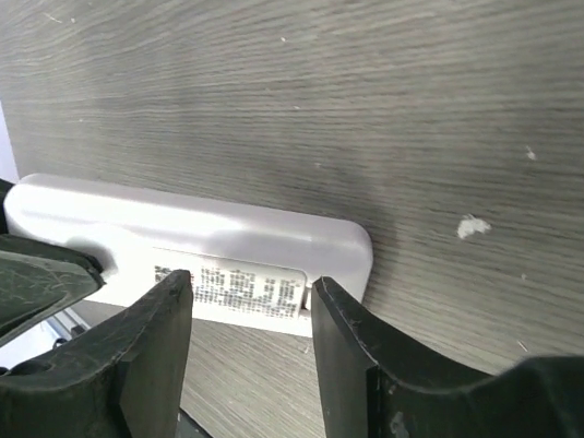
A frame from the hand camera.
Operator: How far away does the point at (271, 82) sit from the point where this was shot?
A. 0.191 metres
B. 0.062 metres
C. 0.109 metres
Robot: A.
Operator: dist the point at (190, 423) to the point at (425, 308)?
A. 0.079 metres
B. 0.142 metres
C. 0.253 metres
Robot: C.
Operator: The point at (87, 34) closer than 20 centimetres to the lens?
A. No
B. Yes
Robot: A.
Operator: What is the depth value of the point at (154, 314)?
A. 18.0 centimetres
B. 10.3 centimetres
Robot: B.
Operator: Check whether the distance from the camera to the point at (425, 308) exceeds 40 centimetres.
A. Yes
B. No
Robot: B.
